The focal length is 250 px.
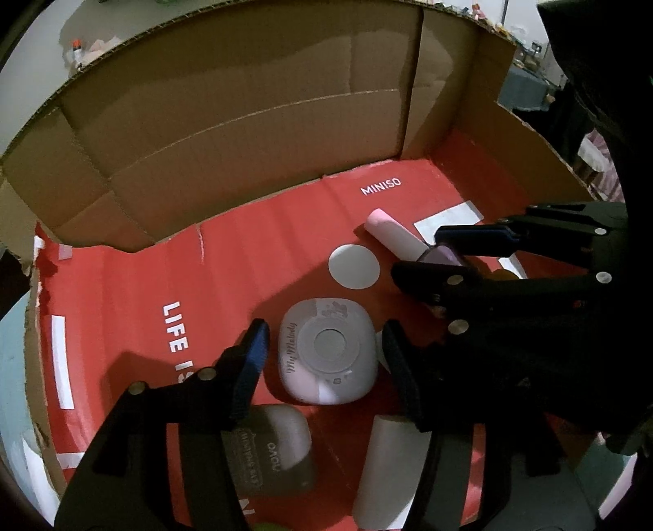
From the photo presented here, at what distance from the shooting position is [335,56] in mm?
109

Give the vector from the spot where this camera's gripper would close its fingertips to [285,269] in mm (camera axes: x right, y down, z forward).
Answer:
(-23, -29, 20)

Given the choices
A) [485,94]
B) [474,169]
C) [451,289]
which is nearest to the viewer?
[451,289]

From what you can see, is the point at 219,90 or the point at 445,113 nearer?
the point at 219,90

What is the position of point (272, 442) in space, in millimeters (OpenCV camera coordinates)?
(-23, 78, 86)

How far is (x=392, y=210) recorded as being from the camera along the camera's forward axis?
17.5 cm

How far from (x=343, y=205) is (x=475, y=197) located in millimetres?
116

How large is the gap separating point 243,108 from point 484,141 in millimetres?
192

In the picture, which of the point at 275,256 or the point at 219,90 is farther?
the point at 275,256

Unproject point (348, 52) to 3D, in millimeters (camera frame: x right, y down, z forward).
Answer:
(14, -119, 107)

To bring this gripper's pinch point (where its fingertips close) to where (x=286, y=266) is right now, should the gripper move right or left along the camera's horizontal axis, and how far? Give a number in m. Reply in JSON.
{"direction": "left", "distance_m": 0.023}

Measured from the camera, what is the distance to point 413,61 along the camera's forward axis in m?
0.12

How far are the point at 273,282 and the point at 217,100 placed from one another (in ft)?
0.36

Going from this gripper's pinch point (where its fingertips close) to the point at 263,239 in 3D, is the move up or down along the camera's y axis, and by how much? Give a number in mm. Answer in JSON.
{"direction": "up", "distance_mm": 48}

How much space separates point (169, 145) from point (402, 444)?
0.19 meters

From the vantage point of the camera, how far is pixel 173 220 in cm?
15.5

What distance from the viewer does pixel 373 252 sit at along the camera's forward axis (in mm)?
157

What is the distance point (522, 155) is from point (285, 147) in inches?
7.08

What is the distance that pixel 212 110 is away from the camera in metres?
0.11

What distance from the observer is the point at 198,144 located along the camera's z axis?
0.12m

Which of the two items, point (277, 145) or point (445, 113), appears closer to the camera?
point (277, 145)

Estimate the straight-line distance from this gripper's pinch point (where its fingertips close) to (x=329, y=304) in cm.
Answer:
2.2

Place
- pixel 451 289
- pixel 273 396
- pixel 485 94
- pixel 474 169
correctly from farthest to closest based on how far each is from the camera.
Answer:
pixel 474 169 → pixel 485 94 → pixel 273 396 → pixel 451 289

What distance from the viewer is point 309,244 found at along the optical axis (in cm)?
15.9

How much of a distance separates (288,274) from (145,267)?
10.9 cm

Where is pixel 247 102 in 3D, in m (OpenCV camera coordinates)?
(-0.042, -0.088, 0.115)

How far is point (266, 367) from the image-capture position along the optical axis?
12.2cm
